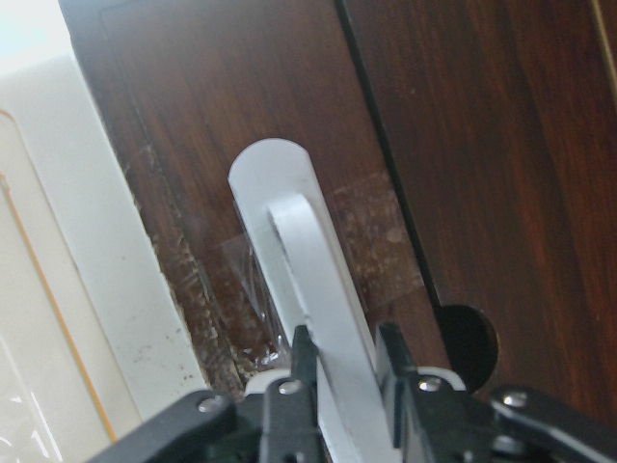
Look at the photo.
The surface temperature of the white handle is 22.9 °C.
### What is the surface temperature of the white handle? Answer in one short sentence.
The surface temperature of the white handle is 22.9 °C.

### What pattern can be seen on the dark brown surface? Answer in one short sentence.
It has a streaky wood grain pattern.

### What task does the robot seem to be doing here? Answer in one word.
Opening

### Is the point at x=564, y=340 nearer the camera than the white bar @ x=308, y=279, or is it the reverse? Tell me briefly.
The white bar @ x=308, y=279.

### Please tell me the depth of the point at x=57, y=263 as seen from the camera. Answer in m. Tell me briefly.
Roughly 0.161 m from the viewpoint.

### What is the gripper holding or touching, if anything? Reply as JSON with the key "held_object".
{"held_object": "white handle"}

